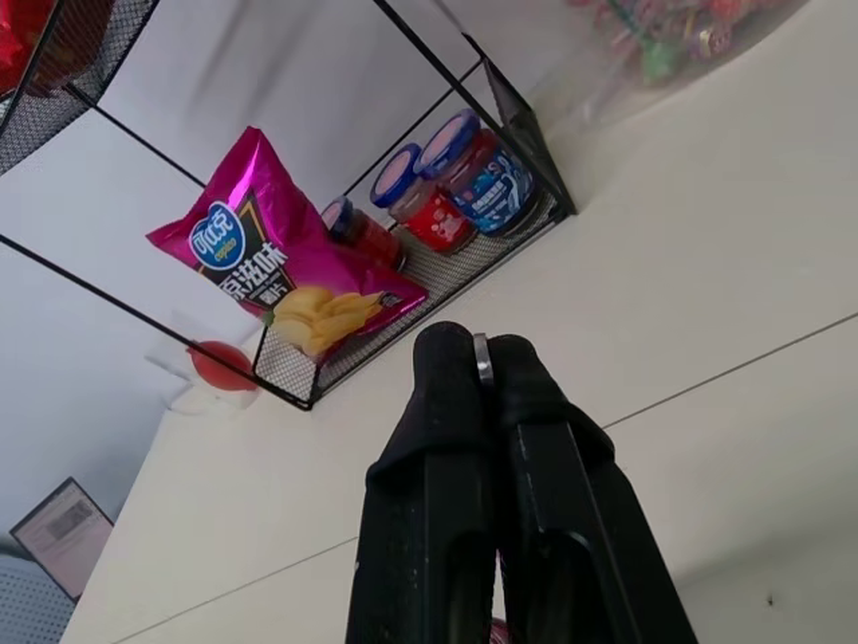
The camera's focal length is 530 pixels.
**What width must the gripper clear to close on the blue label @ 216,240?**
about 4.5 centimetres

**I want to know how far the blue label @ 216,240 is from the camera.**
about 41.0 centimetres

